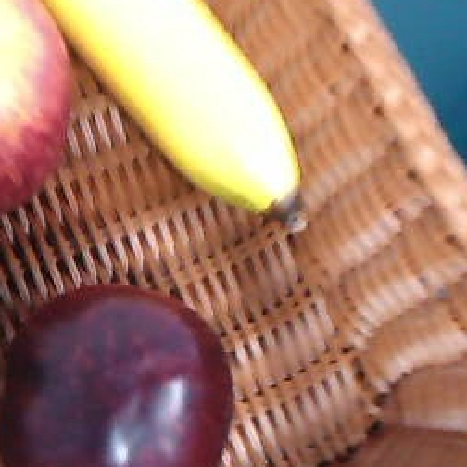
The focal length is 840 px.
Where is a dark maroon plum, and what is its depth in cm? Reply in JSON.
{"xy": [113, 412], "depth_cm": 18.7}
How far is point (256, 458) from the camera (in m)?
0.249
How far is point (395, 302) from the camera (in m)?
0.246
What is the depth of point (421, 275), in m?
0.237
